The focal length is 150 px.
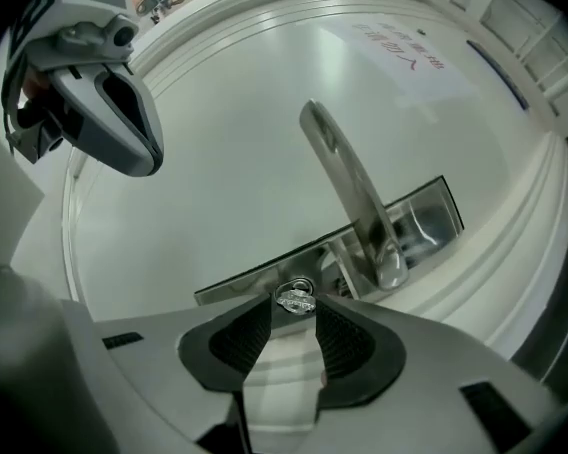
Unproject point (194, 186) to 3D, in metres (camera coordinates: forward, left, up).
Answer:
(0.182, 0.120, 0.053)

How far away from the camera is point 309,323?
0.460ft

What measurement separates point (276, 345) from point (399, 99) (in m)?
0.335

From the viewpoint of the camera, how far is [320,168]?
0.495 ft

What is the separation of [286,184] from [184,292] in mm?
197

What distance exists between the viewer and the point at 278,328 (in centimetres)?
14.5

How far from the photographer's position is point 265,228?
162mm

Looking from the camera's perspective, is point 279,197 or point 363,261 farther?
point 279,197

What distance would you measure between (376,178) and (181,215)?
0.243 m

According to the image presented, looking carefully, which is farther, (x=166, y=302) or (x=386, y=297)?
(x=166, y=302)

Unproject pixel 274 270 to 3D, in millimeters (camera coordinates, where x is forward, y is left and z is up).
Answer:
(151, 10, -45)

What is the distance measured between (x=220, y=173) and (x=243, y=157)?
0.117ft

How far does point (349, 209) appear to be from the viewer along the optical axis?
88mm

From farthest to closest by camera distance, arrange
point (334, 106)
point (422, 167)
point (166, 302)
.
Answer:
point (166, 302)
point (334, 106)
point (422, 167)

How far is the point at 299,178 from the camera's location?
15.5 centimetres

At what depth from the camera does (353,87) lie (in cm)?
14.2

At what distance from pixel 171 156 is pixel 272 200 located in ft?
0.603

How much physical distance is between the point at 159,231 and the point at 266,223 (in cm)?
17.0

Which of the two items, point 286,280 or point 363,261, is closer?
point 363,261

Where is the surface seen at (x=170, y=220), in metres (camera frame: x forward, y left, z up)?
(0.186, 0.161, 0.008)

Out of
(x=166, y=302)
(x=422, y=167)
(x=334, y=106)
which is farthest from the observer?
(x=166, y=302)

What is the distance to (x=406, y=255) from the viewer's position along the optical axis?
12.2cm

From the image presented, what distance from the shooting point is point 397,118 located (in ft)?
0.428
